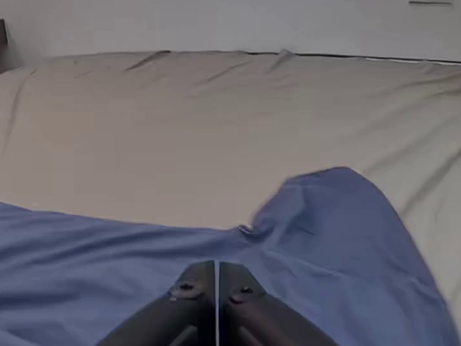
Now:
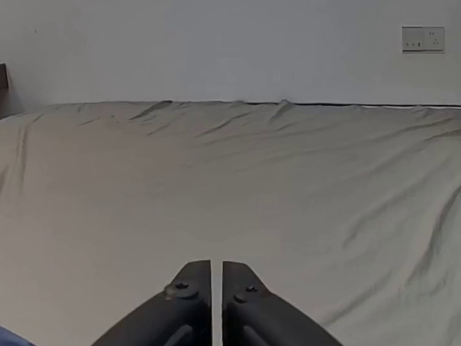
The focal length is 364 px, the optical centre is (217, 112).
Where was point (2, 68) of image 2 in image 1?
[0, 23]
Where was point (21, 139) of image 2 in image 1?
[15, 95]
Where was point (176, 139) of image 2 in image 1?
[169, 91]
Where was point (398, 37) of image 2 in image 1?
out of view
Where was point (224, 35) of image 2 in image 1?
out of view
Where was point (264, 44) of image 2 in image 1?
out of view
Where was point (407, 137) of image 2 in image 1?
[409, 93]
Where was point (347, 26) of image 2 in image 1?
out of view
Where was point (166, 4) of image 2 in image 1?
out of view
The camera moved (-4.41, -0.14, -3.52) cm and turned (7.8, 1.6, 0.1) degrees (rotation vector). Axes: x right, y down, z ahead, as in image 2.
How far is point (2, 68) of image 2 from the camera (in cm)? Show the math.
Match in image 1: (0, 23)
Lens distortion: too large to triangulate
Depth by eye ≈ 172.2 cm
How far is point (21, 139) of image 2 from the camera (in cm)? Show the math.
Match in image 1: (15, 95)
Lens distortion: too large to triangulate
Depth by eye ≈ 111.5 cm
